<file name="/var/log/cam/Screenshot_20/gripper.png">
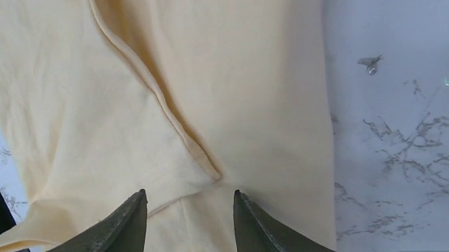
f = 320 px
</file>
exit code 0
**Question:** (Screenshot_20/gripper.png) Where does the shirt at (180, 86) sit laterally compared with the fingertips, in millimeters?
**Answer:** 4 mm left

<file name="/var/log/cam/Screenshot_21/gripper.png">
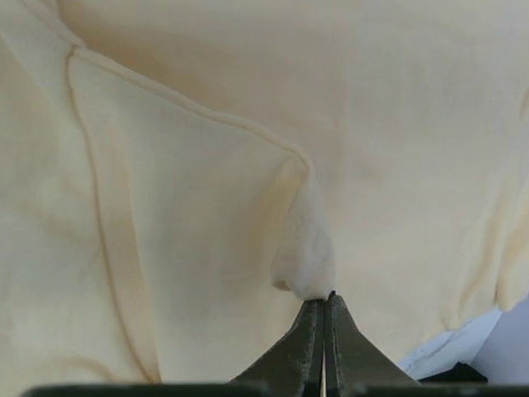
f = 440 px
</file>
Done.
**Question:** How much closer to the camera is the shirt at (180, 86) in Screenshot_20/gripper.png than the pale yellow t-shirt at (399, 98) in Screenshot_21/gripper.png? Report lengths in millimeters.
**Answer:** 39 mm

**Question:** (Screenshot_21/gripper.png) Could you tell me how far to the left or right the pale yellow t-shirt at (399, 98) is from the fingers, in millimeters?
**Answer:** 34 mm right

